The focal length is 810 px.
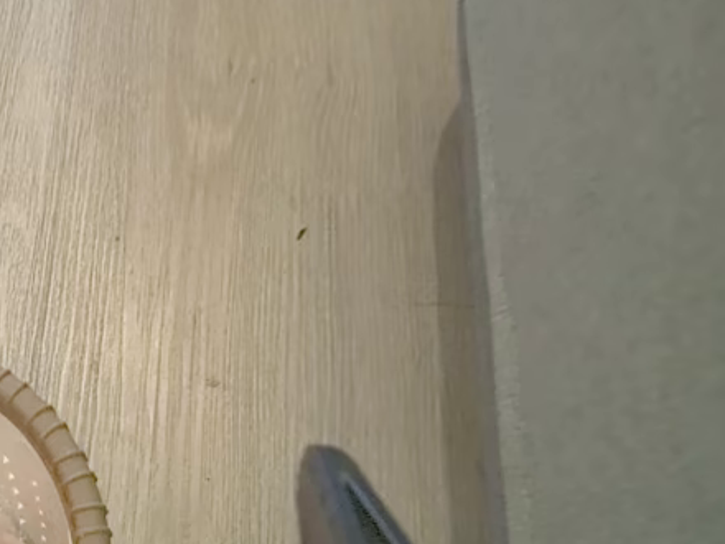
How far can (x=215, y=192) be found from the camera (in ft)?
1.411

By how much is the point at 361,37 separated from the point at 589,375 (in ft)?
1.039

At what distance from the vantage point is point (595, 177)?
240 millimetres

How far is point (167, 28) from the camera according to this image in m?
0.478

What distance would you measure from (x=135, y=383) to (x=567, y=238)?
0.208 meters

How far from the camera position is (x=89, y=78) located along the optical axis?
452 millimetres

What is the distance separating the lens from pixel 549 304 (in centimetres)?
25.6

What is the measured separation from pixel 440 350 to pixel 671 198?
0.212 m

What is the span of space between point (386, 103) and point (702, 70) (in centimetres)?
28.6

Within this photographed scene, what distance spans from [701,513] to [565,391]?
60 millimetres

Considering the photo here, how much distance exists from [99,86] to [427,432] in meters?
0.258

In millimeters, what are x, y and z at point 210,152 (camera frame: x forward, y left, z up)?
(441, 81, 65)

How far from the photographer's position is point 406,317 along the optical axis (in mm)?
416

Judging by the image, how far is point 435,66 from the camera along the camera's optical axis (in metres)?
0.495

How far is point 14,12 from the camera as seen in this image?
1.528 feet

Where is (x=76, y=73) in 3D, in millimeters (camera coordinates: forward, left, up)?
(452, 161, 115)

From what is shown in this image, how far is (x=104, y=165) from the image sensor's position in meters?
0.425

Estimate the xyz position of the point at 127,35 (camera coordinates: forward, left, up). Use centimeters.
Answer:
(47.1, 13.5, 14.0)
